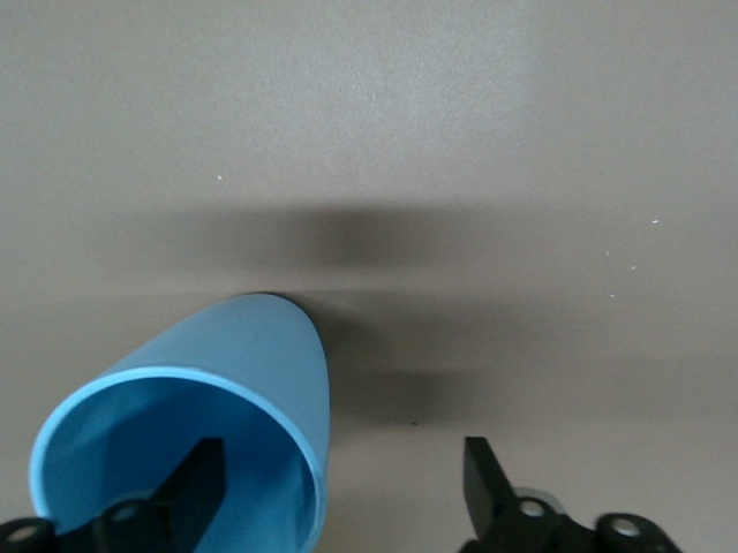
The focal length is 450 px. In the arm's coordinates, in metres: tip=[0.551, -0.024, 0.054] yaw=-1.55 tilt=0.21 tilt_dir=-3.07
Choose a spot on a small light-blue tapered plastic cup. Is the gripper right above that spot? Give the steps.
Small light-blue tapered plastic cup: at (236, 373)
Going straight down, the gripper lands at: (350, 364)
Gap right in the image ~ -0.025 m
Gap up in the image ~ 0.051 m (measured in the arm's xy plane; from this camera angle, the point appears below the landing spot)
Image right, in the arm's axes = (cos(yaw), sin(yaw)) = (cos(-1.55), sin(-1.55)) = (0.021, -1.000)
Image up, in the arm's axes = (-sin(yaw), cos(yaw)) = (1.000, 0.021)
Move = gap right * image right + gap up * image up = -0.025 * (0.021, -1.000) + 0.051 * (1.000, 0.021) = (0.050, 0.026) m
New position = tip + move = (0.551, -0.024) + (0.050, 0.026) = (0.601, 0.002) m
Distance to move = sqrt(0.050**2 + 0.026**2) = 0.056 m
Lined up (within 0.02 m)? 0.056 >= 0.02, so no
